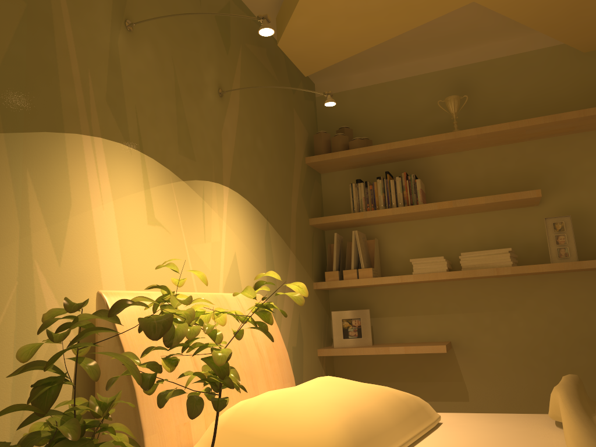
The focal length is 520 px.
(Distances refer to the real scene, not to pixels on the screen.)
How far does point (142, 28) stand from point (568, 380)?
6.28ft

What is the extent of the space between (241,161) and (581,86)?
2095 millimetres

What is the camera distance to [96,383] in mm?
1374

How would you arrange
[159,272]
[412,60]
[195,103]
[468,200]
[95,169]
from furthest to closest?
1. [412,60]
2. [468,200]
3. [195,103]
4. [159,272]
5. [95,169]

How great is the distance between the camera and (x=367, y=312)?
3157mm

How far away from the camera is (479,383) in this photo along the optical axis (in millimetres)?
3026

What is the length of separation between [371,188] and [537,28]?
1.23 metres

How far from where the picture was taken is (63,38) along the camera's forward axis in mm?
1464

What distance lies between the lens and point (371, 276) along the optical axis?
3.07 m

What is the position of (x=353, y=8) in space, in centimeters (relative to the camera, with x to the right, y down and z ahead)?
(25, -98, 236)

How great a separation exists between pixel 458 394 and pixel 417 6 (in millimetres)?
2167

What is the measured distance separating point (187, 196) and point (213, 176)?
0.77 ft

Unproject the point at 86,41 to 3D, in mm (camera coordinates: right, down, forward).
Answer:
(-636, -548, 1551)

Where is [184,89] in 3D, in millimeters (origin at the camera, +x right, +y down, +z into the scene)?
(-449, -527, 2036)

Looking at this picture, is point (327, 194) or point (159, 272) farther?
point (327, 194)

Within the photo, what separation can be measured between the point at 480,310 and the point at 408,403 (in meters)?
1.56

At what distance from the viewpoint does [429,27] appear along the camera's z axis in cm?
303

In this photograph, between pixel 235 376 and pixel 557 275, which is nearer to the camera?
pixel 235 376

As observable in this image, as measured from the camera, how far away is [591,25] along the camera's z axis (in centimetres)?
264

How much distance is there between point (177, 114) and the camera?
197cm

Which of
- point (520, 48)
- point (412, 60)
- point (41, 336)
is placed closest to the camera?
point (41, 336)

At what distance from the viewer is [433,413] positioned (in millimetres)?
1798

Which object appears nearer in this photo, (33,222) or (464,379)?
(33,222)
